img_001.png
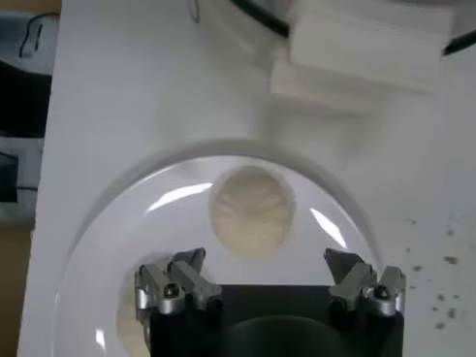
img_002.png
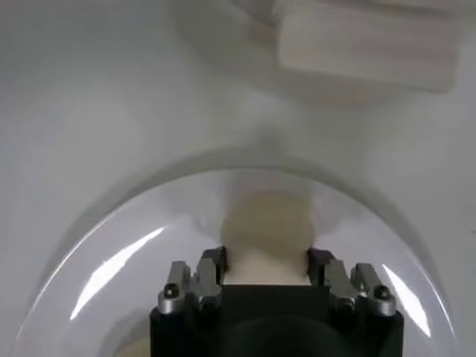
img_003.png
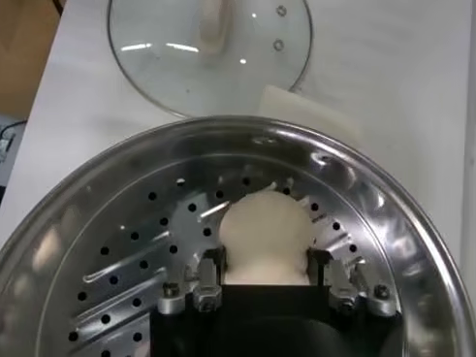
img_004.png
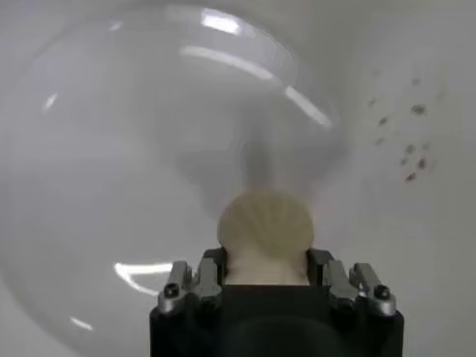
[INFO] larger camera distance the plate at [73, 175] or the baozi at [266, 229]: the plate
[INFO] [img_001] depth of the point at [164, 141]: 34.4 centimeters
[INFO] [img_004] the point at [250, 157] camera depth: 30.4 centimeters
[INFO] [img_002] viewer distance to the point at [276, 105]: 26.9 centimeters
